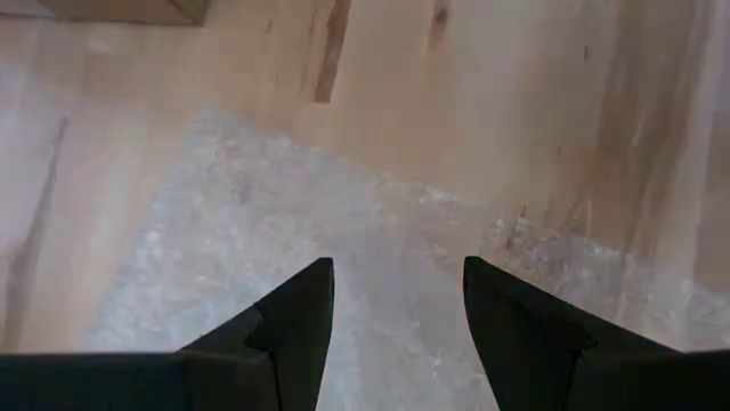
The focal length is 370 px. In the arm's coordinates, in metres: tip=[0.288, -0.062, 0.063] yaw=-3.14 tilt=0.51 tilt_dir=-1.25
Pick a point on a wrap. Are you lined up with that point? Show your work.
Wrap: pixel (262, 263)
Going straight down, the gripper lands at: (415, 268)
Error right in the picture ≈ -0.083 m
Error up in the picture ≈ 0.003 m
Picture right, in the arm's axes = (cos(yaw), sin(yaw)) = (cos(-3.14), sin(-3.14)) = (-1.000, -0.002)
Picture up, in the arm's axes = (-sin(yaw), cos(yaw)) = (0.002, -1.000)
Move = error right · picture right + error up · picture up = -0.083 · (-1.000, -0.002) + 0.003 · (0.002, -1.000) = (0.083, -0.003) m
New position = tip + move = (0.288, -0.062) + (0.083, -0.003) = (0.371, -0.065) m
Distance to move = √(0.083² + (-0.003)²) = 0.083 m
Lined up (within 0.02 m)? 0.083 ≥ 0.02, so no
